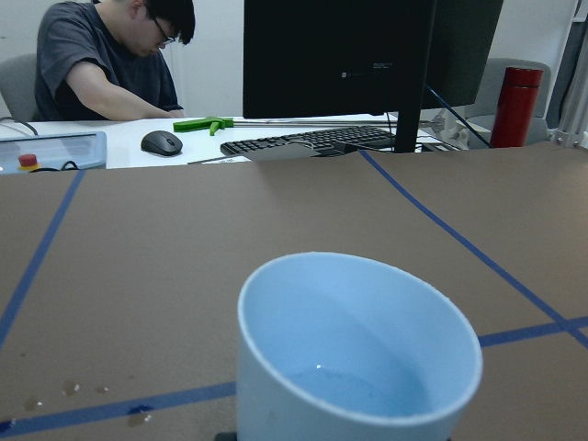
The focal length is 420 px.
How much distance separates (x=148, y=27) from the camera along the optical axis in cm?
116.5

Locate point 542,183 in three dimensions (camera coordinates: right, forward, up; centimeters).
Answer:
(33.4, 56.9, 4.8)

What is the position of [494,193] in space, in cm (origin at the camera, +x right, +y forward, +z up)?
(25.3, 53.5, 3.2)

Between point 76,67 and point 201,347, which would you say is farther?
point 76,67

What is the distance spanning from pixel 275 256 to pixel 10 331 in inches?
8.15

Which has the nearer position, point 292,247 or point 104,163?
point 292,247

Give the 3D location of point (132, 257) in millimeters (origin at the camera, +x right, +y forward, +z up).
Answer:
(-144, 378, -35)

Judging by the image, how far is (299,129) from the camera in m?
1.106

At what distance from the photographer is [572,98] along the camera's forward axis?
703mm

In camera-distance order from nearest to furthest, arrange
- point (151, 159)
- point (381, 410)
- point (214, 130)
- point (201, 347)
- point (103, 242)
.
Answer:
point (381, 410) < point (201, 347) < point (103, 242) < point (151, 159) < point (214, 130)

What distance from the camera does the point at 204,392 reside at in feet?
0.823

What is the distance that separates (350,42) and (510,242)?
436 mm

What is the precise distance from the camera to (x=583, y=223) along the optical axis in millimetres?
468

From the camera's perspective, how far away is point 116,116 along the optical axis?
1132 millimetres

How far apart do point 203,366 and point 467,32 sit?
0.770 metres

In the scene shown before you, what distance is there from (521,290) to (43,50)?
123.3 centimetres

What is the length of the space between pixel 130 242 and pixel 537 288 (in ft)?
1.197

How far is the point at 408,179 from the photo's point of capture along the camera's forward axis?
567 mm

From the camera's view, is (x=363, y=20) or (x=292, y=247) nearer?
(x=292, y=247)

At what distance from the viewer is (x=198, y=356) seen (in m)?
0.276

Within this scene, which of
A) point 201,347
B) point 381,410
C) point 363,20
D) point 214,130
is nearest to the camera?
point 381,410

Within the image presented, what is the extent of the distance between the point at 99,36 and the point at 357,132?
30.03 inches

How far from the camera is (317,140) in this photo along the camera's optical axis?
3.248ft
